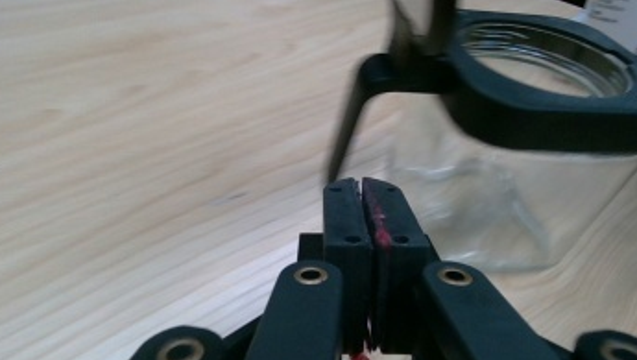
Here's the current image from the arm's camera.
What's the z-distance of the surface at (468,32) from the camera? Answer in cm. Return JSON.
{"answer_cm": 15.3}
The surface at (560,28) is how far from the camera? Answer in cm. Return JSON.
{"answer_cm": 14.8}
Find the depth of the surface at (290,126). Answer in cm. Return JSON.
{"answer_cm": 23.1}
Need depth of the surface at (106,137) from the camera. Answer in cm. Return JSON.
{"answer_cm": 21.0}
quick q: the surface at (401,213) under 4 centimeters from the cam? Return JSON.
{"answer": false}
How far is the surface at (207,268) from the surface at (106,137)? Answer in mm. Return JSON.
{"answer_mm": 104}
